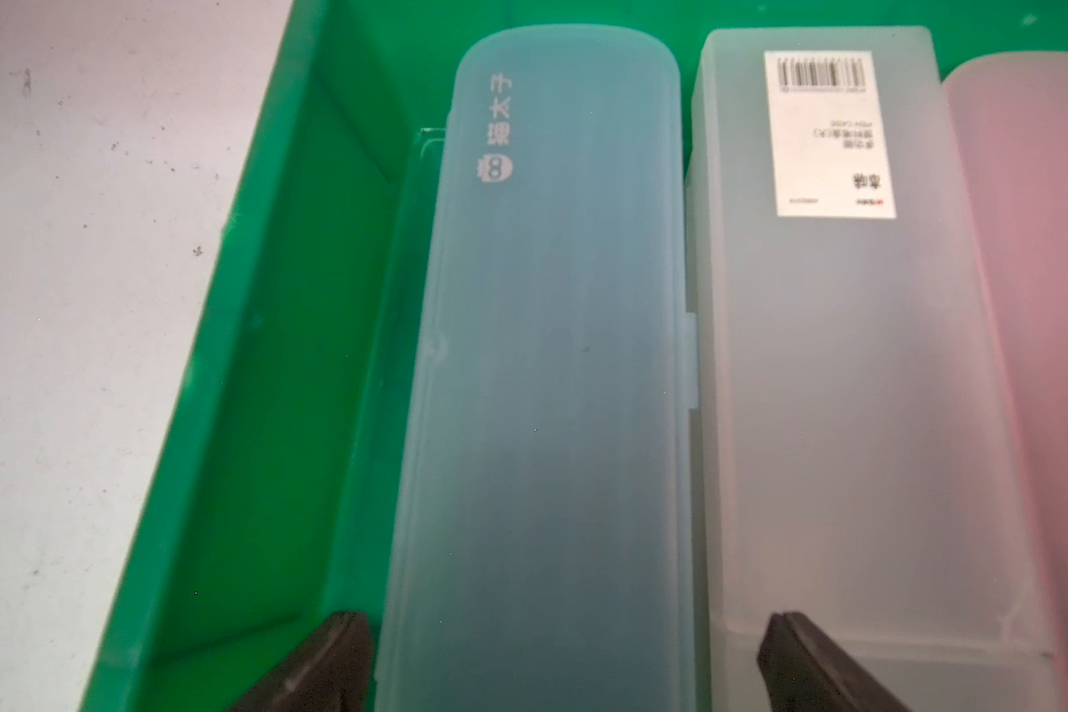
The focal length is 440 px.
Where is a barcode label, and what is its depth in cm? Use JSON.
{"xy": [801, 71], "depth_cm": 13.6}
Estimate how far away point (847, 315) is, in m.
0.119
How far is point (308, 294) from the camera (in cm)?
13.1
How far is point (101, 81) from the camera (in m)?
0.202
